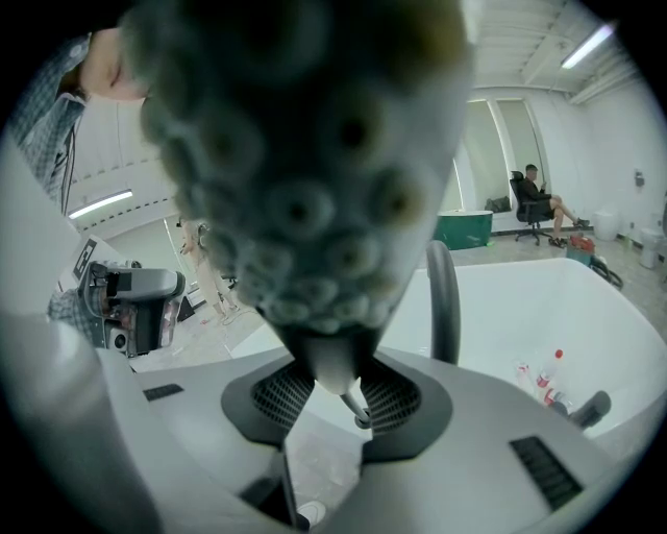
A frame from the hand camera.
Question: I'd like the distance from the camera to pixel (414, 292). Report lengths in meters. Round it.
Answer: Close to 0.83 metres.

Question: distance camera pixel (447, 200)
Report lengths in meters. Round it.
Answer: 2.67 metres or so.

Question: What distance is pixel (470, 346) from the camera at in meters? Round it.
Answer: It's roughly 0.70 metres from the lens.

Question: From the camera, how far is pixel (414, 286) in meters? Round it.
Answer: 0.82 metres or so.

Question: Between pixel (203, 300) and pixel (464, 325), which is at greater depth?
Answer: It's pixel (203, 300).

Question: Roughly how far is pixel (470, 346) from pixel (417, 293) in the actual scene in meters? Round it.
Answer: Looks like 0.48 metres.

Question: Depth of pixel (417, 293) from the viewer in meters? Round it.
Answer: 0.82 metres from the camera.

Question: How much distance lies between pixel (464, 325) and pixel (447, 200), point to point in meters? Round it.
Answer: Around 3.00 metres, point to point.

